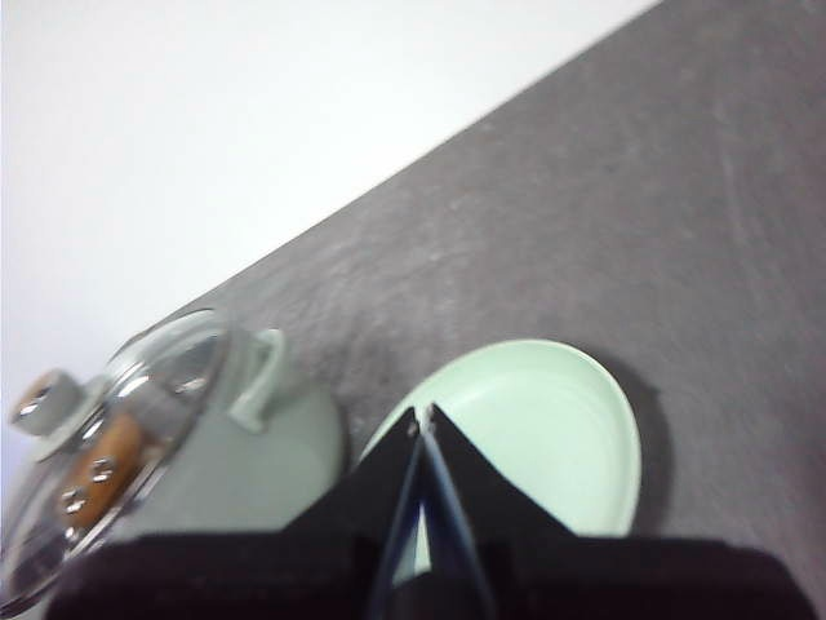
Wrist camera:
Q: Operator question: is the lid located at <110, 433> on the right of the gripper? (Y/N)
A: N
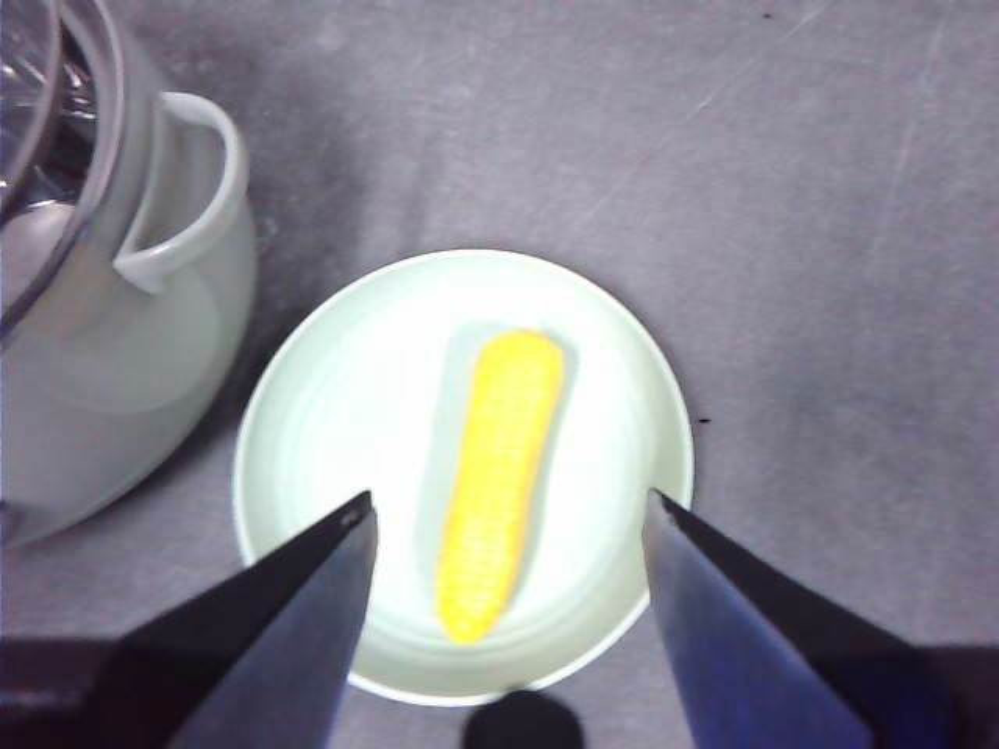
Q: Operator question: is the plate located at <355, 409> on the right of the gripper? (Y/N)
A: N
